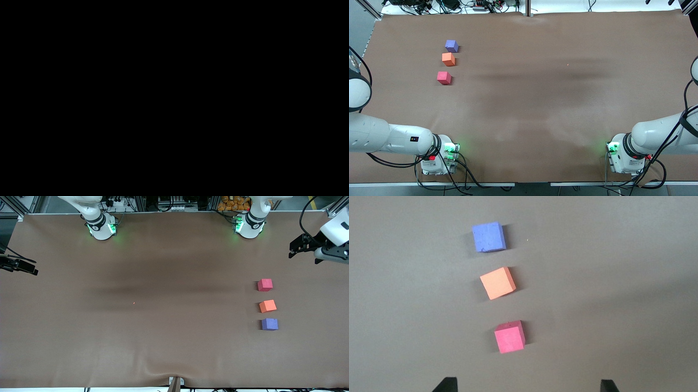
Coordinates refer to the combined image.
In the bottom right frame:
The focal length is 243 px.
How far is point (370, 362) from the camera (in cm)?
65.1
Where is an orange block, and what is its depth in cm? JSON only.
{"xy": [498, 283], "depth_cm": 55.9}
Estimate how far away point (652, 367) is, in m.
0.670
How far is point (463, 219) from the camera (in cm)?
59.4
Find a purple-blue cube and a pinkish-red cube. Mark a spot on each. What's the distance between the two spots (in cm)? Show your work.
Purple-blue cube: at (489, 236), depth ≈ 54.7 cm
Pinkish-red cube: at (509, 338), depth ≈ 59.0 cm
Difference in the image plane ≈ 23.9 cm
Depth difference = 59.0 − 54.7 = 4.3 cm
Straight-line distance = √(difference in the image plane² + depth difference²) = √(23.9² + 4.3²) = 24.3 cm
